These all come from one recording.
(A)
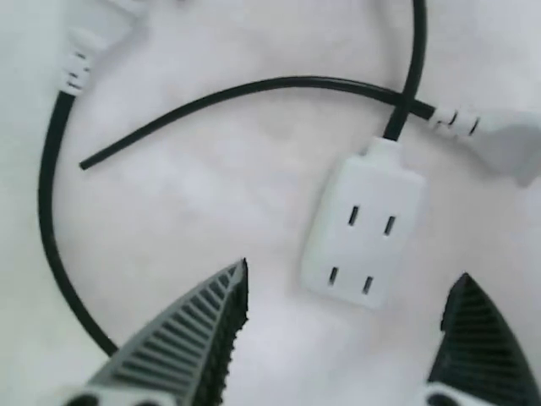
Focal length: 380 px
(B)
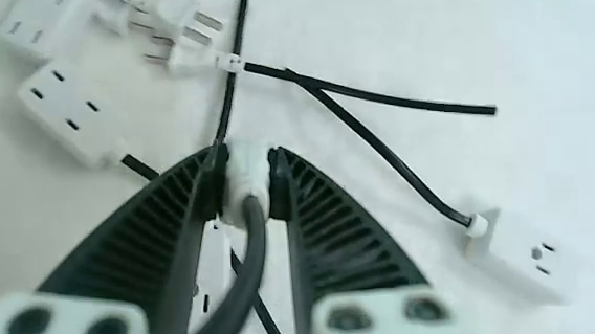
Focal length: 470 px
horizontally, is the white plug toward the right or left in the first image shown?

right

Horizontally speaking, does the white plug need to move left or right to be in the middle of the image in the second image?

left

